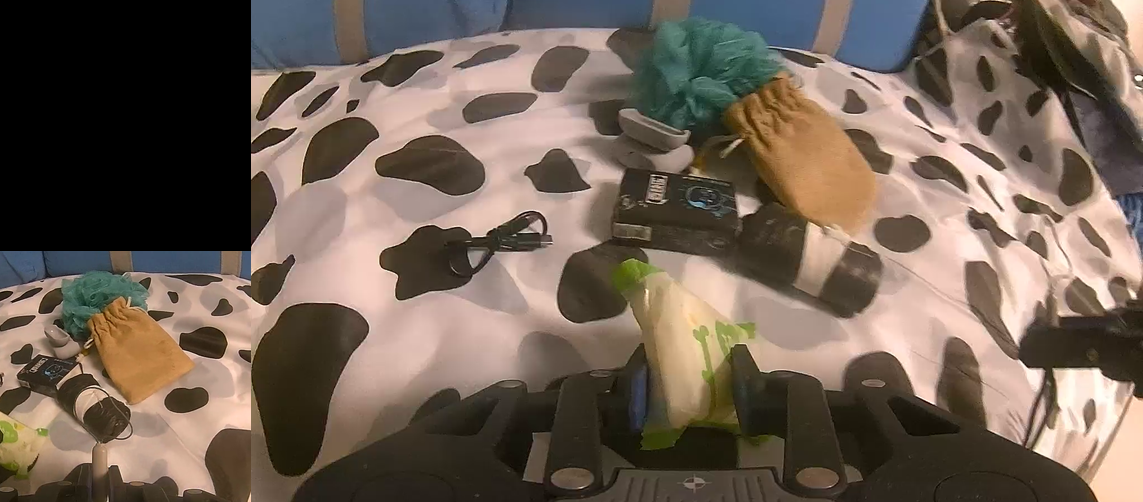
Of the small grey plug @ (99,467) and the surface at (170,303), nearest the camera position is the small grey plug @ (99,467).
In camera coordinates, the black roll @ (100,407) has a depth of 26.5 cm.
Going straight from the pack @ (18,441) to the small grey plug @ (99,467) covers 15.4 cm.
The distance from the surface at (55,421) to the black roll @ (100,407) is 6.6 cm.
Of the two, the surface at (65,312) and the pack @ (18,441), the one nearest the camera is the pack @ (18,441).
